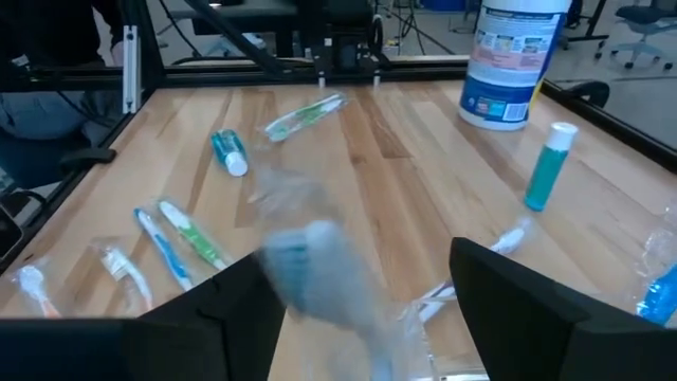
[request] How deep is the toothbrush @ (156, 234) relative to the fingertips, in the gripper's pointing direction? Use a full sentence.
[reply] In the gripper's forward direction, the gap from the tips to the toothbrush @ (156, 234) measures 7.5 inches.
[request] Which way, and how far, should the hand shift sideways to be centered on the toothbrush @ (156, 234)? Use a full sentence.
[reply] Seen from the wrist camera, the toothbrush @ (156, 234) is offset from the fingertips by 7.2 inches left.
